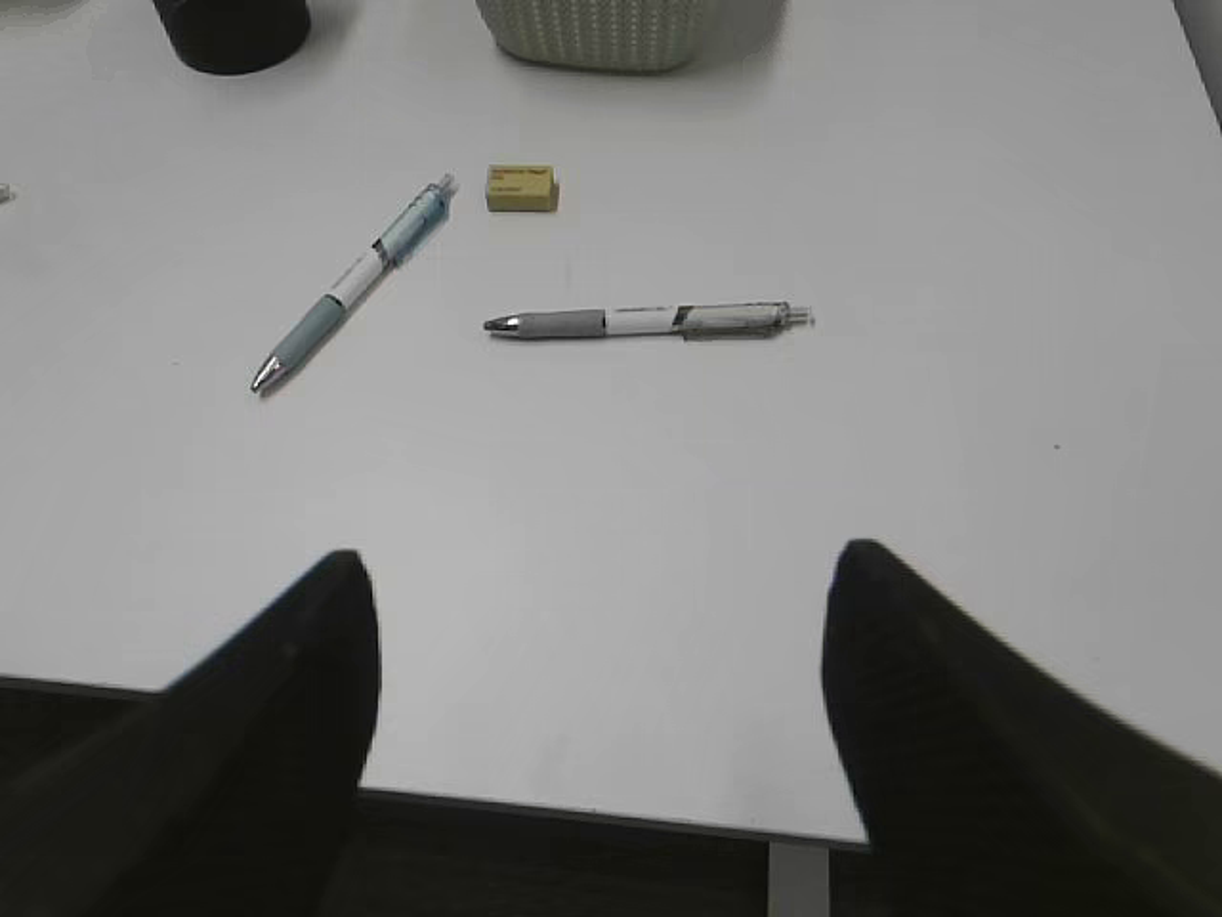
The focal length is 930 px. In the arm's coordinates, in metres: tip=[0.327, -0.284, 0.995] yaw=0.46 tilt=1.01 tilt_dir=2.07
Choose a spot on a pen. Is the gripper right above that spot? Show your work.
Pen: pixel (426, 211)
Spot straight below the gripper: (633, 875)
Gap right in the image ≈ -0.091 m
Gap up in the image ≈ 0.289 m
Image right, in the arm's axes = (cos(yaw), sin(yaw)) = (cos(0.46), sin(0.46)) = (0.896, 0.444)
Image up, in the arm's axes = (-sin(yaw), cos(yaw)) = (-0.444, 0.896)
Move = gap right × image right + gap up × image up = -0.091 × (0.896, 0.444) + 0.289 × (-0.444, 0.896) = (-0.210, 0.219) m
Target = tip + move = (0.327, -0.284) + (-0.210, 0.219) = (0.117, -0.065) m
Distance to move = √((-0.210)² + 0.219²) = 0.303 m
Lined up (within 0.02 m)? 0.303 ≥ 0.02, so no
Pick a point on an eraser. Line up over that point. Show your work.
Eraser: pixel (520, 190)
Spot straight below the gripper: (633, 875)
Gap right in the image ≈ -0.047 m
Gap up in the image ≈ 0.300 m
Image right, in the arm's axes = (cos(yaw), sin(yaw)) = (cos(0.46), sin(0.46)) = (0.896, 0.444)
Image up, in the arm's axes = (-sin(yaw), cos(yaw)) = (-0.444, 0.896)
Move = gap right × image right + gap up × image up = -0.047 × (0.896, 0.444) + 0.300 × (-0.444, 0.896) = (-0.175, 0.248) m
Target = tip + move = (0.327, -0.284) + (-0.175, 0.248) = (0.152, -0.036) m
Distance to move = √((-0.175)² + 0.248²) = 0.304 m
Lined up before the move (within 0.02 m)? 0.304 ≥ 0.02, so no
